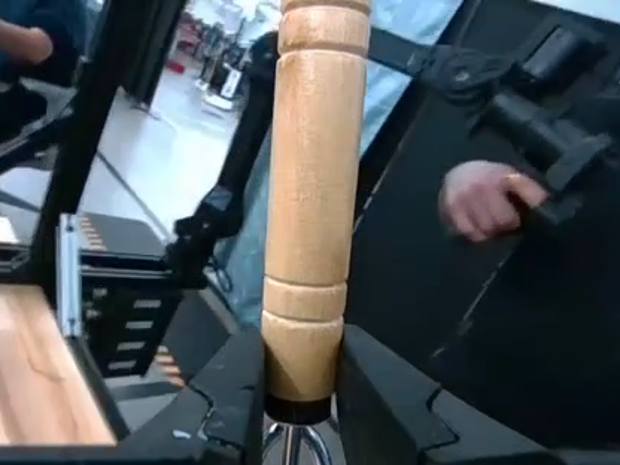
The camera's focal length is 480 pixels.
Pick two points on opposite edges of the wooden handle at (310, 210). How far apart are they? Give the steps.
Real size ~ 1.7 cm
Opposite edges: (268, 206), (353, 214)
Size in the image = sqrt((353 - 268)**2 + (214 - 206)**2) = 85 px
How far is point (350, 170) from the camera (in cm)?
9.3
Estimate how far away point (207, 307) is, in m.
2.667
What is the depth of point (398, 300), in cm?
204.4
